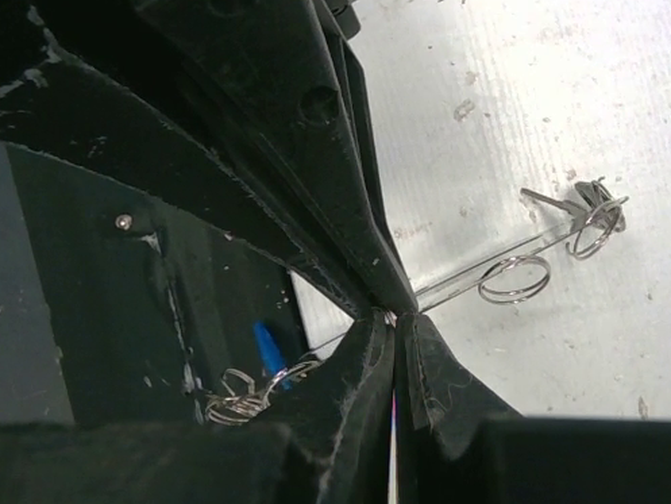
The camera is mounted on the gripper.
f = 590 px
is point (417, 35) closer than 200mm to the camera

Nope

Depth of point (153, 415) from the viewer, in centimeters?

Roughly 33.0cm

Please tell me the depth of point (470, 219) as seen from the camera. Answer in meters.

Roughly 0.293m

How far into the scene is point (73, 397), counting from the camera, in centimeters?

Roughly 33.9cm

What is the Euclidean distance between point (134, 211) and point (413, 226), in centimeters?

Roughly 15.1cm

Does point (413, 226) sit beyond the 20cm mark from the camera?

Yep

